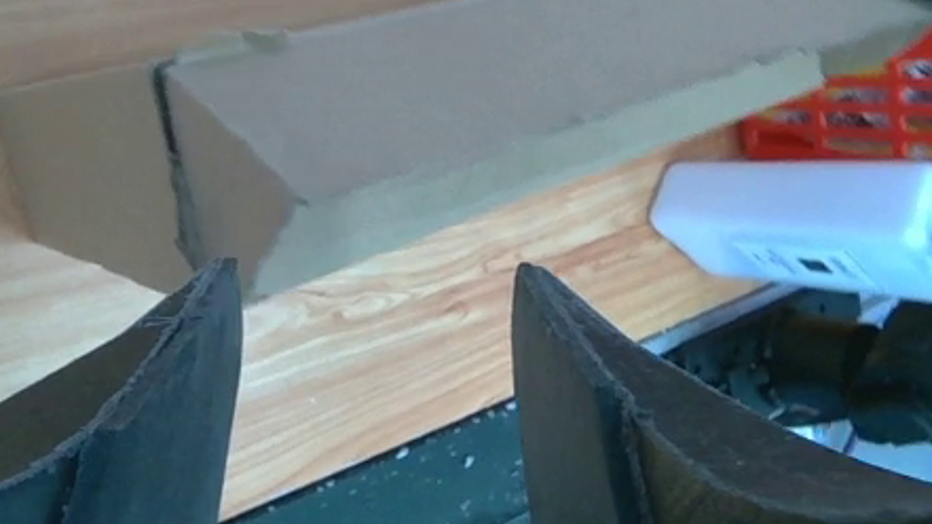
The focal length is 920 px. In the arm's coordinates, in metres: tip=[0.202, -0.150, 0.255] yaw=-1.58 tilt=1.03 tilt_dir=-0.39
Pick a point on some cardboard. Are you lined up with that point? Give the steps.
Cardboard: at (290, 148)
Where the gripper would land, going straight down: (290, 260)
Gap right in the image ≈ 0.002 m
Gap up in the image ≈ 0.021 m
Image right, in the arm's axes = (cos(yaw), sin(yaw)) = (cos(-1.58), sin(-1.58)) = (-0.009, -1.000)
Image up, in the arm's axes = (-sin(yaw), cos(yaw)) = (1.000, -0.009)
Move = gap right · image right + gap up · image up = 0.002 · (-0.009, -1.000) + 0.021 · (1.000, -0.009) = (0.021, -0.002) m
Goal = tip + move = (0.202, -0.150) + (0.021, -0.002) = (0.223, -0.152) m
Distance to move = √(0.021² + (-0.002)²) = 0.021 m
Lined up (within 0.02 m)? 0.021 ≥ 0.02, so no
